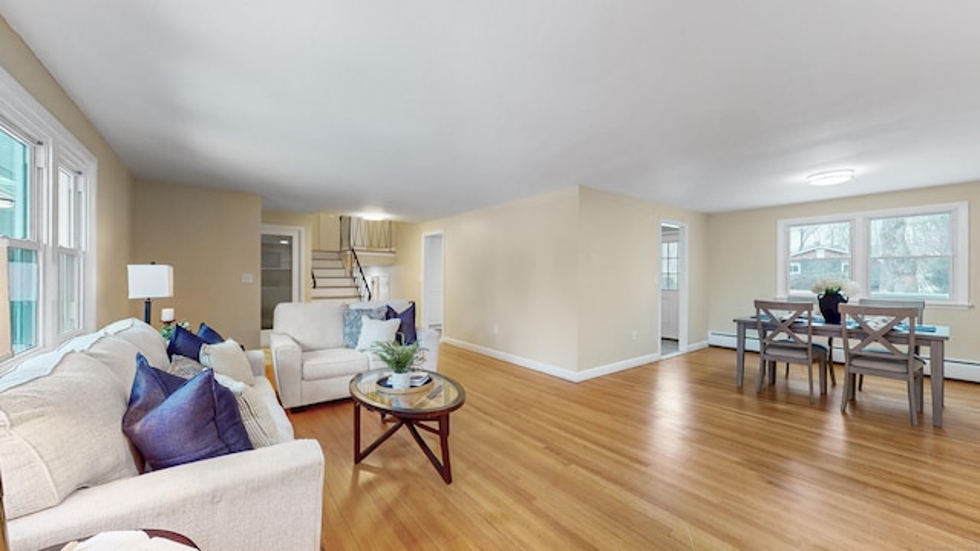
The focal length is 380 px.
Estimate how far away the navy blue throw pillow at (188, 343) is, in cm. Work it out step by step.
Endpoints: (168, 339), (200, 350)
True size ≈ 20.9 cm
Size in the image = √((200 - 168)² + (350 - 339)²) = 34 px
Distance = focal length · true size / size in the image = 380 · 20.9 / 34 = 233.6 cm
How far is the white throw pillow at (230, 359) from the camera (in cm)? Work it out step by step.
Endpoints: (199, 354), (254, 375)
True size ≈ 36.7 cm
Size in the image = √((254 - 199)² + (375 - 354)²) = 59 px
Distance = focal length · true size / size in the image = 380 · 36.7 / 59 = 236.4 cm
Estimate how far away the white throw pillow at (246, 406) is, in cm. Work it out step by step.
Endpoints: (224, 375), (262, 447)
True size ≈ 33.7 cm
Size in the image = √((262 - 224)² + (447 - 375)²) = 81 px
Distance = focal length · true size / size in the image = 380 · 33.7 / 81 = 158.1 cm
